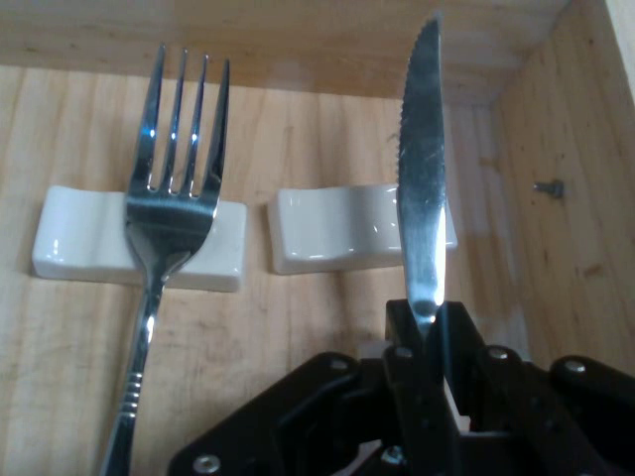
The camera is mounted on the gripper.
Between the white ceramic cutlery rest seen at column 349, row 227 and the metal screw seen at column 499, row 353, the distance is 10.9 centimetres.
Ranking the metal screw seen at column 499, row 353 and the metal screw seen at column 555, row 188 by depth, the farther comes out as the metal screw seen at column 555, row 188.
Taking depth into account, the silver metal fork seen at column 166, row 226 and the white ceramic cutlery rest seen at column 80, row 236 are 3.1 centimetres apart.
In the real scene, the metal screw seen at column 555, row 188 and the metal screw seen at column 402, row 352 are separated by 13.1 centimetres, point to point.
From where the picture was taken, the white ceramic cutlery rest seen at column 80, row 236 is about 21.7 centimetres away.
